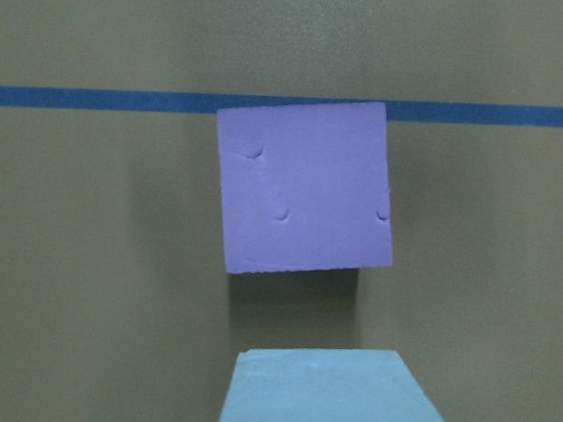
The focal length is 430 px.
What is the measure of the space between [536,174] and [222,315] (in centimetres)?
17.1

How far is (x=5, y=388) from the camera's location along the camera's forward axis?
0.705 ft

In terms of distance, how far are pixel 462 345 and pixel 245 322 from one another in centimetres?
11.1

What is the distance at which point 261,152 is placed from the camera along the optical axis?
150mm

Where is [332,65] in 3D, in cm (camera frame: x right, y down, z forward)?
(2.5, -7.1, 20.6)

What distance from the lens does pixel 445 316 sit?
0.215 metres

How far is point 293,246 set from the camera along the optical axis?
151mm

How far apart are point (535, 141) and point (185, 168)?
6.83 inches

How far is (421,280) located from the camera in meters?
0.213

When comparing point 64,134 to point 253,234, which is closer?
point 253,234

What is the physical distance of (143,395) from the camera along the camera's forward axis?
0.709 feet

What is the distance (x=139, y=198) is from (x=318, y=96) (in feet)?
0.331

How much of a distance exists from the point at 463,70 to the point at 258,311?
0.511 ft

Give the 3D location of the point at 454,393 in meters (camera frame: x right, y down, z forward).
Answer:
(0.089, 0.094, 0.217)

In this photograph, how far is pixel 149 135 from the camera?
0.207 meters

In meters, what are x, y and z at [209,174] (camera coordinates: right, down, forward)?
(-0.035, -0.018, 0.209)

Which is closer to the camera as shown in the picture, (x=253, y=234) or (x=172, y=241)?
(x=253, y=234)

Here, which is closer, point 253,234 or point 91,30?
point 253,234

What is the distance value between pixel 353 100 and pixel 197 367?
15.4cm

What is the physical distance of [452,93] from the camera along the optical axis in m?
0.207

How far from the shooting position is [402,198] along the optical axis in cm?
21.1
